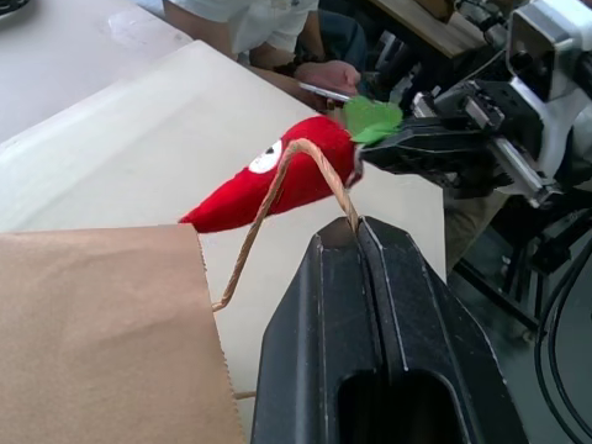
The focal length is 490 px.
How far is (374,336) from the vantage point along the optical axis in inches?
2.49

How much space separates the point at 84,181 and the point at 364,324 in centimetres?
34.9

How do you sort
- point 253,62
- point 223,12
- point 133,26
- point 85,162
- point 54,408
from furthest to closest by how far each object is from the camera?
1. point 253,62
2. point 223,12
3. point 133,26
4. point 85,162
5. point 54,408

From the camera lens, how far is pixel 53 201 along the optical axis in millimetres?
341

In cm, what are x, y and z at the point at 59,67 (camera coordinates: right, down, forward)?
(-21.9, -14.4, 45.5)

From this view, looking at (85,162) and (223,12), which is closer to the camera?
(85,162)

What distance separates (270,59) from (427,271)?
95.6cm

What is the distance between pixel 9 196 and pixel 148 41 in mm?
317

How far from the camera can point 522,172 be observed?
256 millimetres

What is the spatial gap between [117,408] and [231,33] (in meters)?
0.816

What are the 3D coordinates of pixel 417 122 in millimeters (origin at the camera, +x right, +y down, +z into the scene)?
(70, -57, 275)

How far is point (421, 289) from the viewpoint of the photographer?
0.069 m

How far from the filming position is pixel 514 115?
25.3 cm

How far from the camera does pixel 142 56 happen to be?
1.770ft

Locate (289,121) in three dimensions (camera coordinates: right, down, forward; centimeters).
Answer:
(-0.8, -12.2, 59.1)

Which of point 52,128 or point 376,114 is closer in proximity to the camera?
point 376,114

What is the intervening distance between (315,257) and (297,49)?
122.6 cm

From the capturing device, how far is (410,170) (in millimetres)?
270

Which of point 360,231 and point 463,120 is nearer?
point 360,231

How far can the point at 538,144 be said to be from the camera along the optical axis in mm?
261

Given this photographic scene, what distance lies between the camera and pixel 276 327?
2.73 inches

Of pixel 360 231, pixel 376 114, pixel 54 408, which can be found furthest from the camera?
pixel 376 114

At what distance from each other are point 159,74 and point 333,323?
520 millimetres
